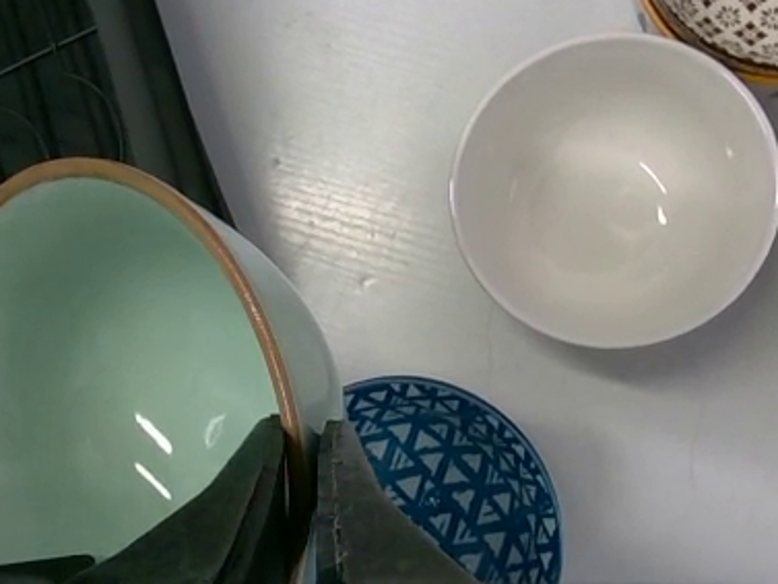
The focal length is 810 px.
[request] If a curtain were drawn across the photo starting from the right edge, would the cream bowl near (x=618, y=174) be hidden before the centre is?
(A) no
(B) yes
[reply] B
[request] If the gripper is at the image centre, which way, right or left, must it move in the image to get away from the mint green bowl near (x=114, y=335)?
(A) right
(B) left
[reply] A
